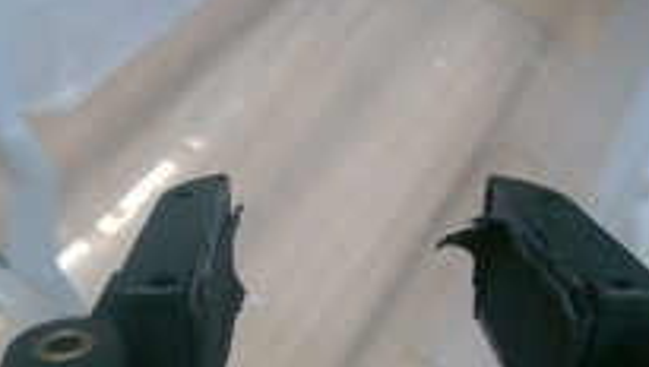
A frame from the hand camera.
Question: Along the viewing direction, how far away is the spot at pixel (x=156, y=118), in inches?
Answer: 11.2 inches.

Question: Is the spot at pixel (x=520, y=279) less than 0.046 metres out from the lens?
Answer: No.

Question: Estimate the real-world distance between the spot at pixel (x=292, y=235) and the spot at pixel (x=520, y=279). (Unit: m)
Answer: 0.174 metres.

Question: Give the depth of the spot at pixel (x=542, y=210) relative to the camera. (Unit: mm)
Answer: 102 millimetres.

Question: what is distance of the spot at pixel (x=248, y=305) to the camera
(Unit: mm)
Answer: 245 millimetres.

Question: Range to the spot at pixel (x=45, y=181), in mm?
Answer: 126 millimetres.

